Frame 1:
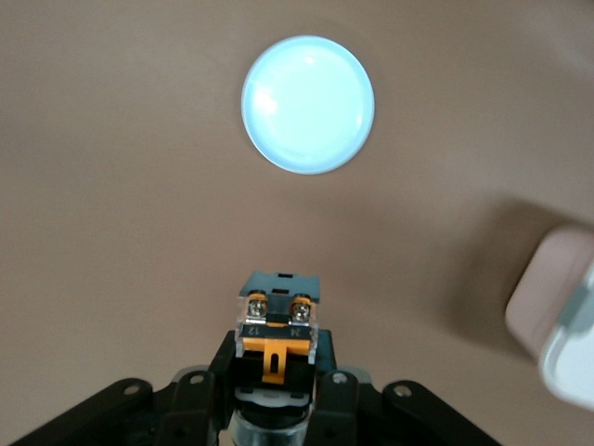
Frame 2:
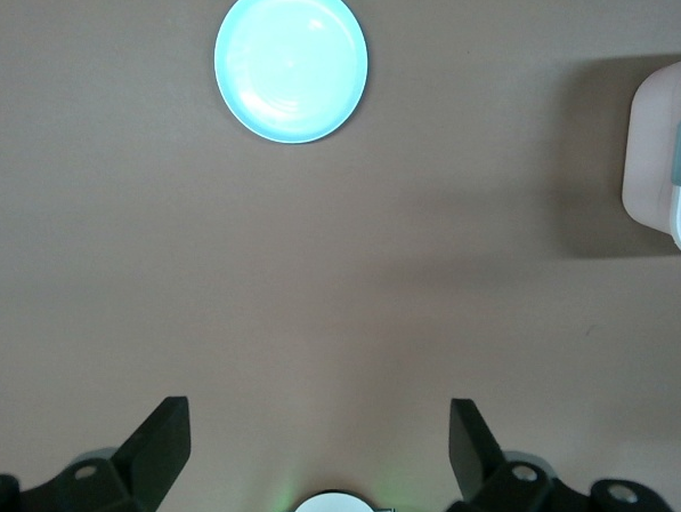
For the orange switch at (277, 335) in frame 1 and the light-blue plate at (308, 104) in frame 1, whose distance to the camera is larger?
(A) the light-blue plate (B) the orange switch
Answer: (A)
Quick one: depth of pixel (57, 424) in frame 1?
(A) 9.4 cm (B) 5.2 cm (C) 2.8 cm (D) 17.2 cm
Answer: (A)
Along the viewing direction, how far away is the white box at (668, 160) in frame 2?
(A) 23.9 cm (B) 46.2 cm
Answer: (B)
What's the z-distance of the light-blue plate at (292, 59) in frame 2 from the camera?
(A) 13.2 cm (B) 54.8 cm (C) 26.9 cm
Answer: (B)
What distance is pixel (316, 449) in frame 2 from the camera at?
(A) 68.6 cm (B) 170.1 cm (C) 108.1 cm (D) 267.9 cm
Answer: (A)
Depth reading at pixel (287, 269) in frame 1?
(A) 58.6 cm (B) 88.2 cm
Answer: (A)
